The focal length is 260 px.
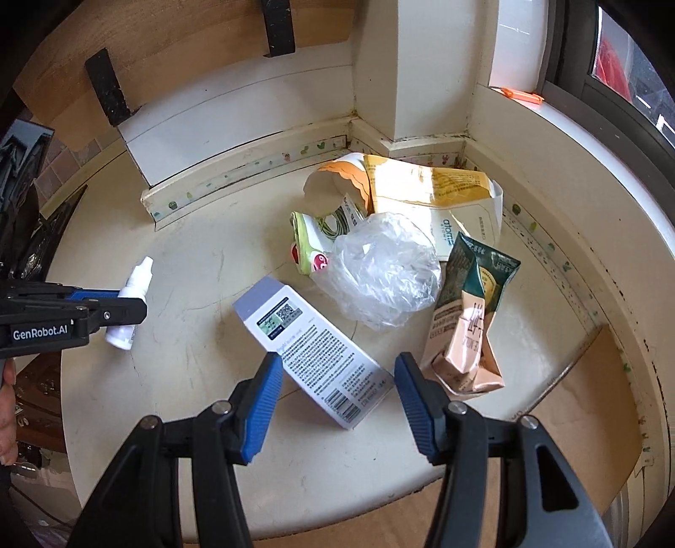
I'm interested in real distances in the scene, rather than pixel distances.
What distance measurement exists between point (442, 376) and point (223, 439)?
0.100 m

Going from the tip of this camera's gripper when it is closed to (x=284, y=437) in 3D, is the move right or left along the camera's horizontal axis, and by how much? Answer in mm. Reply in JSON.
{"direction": "left", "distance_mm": 33}

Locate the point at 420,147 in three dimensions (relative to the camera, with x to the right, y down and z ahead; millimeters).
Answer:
(85, -145, 230)

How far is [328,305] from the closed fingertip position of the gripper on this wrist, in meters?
0.058

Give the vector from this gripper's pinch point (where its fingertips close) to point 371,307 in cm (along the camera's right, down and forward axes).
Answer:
(1.8, -2.6, 1.5)

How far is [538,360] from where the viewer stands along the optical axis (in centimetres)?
14.6

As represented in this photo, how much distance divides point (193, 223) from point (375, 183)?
19.1cm

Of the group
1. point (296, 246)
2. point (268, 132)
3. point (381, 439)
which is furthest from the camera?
point (268, 132)

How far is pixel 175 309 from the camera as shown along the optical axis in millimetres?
186

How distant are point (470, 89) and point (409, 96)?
0.263 ft

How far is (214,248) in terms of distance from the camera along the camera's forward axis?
220 millimetres

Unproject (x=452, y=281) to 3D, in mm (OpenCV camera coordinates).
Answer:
(78, -4, 165)

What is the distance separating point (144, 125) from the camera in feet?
0.553

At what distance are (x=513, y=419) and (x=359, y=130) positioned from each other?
1.021 ft

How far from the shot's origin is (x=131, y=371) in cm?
16.1

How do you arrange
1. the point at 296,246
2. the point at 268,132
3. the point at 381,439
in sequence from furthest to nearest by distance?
the point at 268,132 → the point at 296,246 → the point at 381,439

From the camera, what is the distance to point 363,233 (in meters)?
0.140

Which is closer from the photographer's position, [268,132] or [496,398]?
[496,398]

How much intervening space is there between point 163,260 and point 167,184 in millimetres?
92

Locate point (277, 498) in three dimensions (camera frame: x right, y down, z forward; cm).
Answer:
(-3.6, 12.7, 11.6)

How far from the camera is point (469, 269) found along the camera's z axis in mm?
148

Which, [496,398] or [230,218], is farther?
[230,218]

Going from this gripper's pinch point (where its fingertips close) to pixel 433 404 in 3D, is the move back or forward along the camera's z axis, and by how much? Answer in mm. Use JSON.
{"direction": "back", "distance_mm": 53}

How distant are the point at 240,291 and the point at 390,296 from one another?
0.386 feet

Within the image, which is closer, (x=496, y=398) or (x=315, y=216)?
(x=496, y=398)

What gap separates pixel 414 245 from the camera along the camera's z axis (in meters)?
0.141

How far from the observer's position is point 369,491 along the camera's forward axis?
0.116 m
